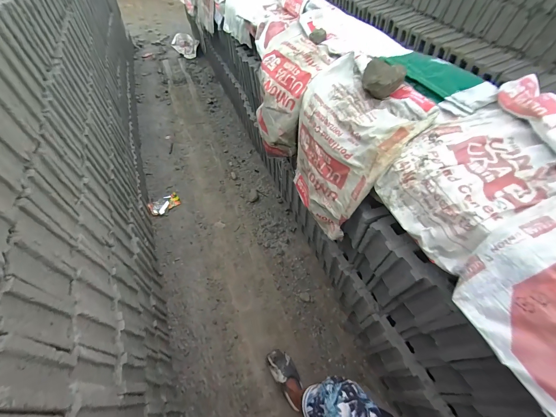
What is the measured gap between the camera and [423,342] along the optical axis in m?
0.758

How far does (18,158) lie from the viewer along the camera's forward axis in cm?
57.8

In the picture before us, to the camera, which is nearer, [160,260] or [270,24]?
[270,24]

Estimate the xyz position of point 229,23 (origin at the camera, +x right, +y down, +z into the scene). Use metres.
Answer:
(-0.314, -1.207, 1.596)

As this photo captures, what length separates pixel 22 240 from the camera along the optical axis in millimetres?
497

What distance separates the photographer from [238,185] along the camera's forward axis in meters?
2.011

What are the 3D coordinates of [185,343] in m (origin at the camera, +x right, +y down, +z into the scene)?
(-0.484, 0.710, 1.281)

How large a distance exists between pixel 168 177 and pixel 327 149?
5.661 ft

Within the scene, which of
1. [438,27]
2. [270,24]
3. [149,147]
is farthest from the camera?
[149,147]

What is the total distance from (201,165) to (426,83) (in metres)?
1.832

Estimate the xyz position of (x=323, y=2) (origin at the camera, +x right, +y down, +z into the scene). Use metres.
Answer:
(0.251, -1.143, 1.356)

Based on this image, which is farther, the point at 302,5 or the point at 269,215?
the point at 269,215

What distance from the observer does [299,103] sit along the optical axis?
92.1 cm

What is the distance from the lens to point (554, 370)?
0.393 metres

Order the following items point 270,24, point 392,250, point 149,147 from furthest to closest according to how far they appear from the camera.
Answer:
point 149,147, point 270,24, point 392,250

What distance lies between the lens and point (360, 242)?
846 millimetres

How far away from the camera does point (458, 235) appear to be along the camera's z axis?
52.4cm

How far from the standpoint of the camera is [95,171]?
1.030 m

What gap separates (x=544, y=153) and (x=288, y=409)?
1.324 meters

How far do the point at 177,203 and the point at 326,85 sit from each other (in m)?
1.472

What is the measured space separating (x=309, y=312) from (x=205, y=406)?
0.667 m

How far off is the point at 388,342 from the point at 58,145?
4.374ft

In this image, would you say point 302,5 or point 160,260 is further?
point 160,260
